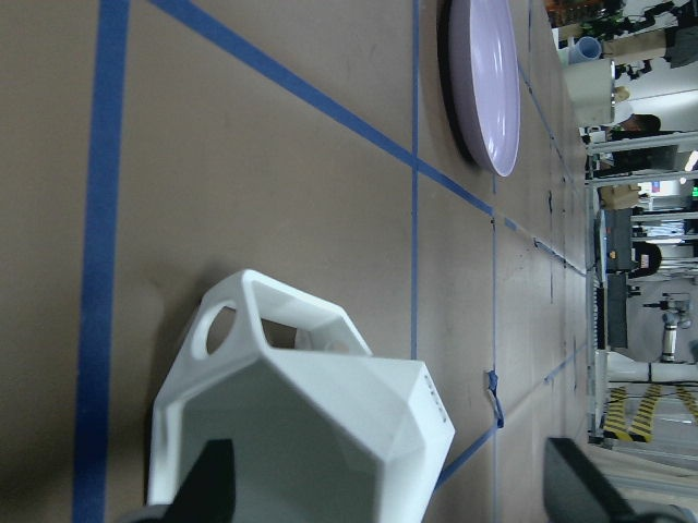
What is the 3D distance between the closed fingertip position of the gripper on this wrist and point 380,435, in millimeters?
19

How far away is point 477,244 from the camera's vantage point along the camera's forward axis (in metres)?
0.504

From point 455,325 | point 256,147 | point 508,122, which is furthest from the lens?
point 508,122

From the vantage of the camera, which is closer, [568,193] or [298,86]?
[298,86]

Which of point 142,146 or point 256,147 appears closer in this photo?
point 142,146

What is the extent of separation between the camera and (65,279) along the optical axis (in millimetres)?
134

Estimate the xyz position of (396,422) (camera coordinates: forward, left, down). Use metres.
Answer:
(0.157, -0.013, 0.050)

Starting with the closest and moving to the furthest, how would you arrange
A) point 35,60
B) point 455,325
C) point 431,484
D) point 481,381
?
point 35,60
point 431,484
point 455,325
point 481,381

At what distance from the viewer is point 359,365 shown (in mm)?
169

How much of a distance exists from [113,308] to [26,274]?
0.026 meters

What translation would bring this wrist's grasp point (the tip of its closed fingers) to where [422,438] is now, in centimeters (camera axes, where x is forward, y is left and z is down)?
(0.6, -1.1, 0.0)

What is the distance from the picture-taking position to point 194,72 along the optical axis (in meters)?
0.176

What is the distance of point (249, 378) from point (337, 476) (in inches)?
1.42

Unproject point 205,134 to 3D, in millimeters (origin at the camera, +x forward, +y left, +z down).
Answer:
(181, 53, -45)

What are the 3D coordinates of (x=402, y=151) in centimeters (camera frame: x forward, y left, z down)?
(34.0, -3.3, -7.3)

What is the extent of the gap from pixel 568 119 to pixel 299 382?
1404 millimetres

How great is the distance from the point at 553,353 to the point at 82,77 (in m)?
1.003

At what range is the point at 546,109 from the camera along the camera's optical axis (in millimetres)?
971

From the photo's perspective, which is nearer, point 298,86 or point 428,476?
point 428,476

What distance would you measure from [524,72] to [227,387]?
75.4 cm

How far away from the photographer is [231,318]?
0.186 metres

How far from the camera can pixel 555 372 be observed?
102.3 cm

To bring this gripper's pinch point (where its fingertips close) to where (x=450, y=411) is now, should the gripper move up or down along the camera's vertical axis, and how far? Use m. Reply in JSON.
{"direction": "down", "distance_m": 0.066}

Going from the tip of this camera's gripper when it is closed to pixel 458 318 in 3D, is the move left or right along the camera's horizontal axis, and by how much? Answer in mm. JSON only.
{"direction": "right", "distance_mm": 80}

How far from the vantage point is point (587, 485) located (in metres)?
0.119

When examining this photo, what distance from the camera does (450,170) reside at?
0.432 metres

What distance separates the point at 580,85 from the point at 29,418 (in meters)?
1.632
